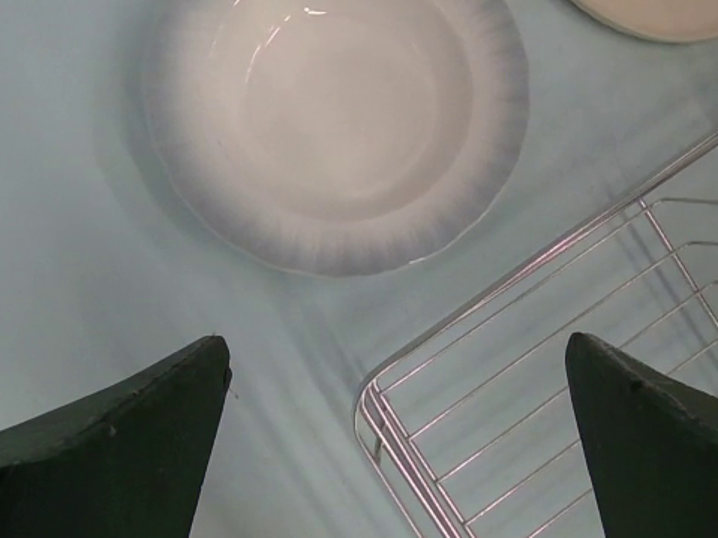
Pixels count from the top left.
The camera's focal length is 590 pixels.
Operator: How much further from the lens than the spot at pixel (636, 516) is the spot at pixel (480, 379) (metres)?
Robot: Approx. 0.249 metres.
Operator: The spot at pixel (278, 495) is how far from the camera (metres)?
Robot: Approx. 0.339 metres.
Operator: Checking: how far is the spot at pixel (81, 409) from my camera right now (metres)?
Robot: Approx. 0.100 metres.
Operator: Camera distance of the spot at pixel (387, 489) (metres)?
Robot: Approx. 0.343 metres.
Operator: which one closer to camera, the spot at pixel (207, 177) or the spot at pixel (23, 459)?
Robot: The spot at pixel (23, 459).
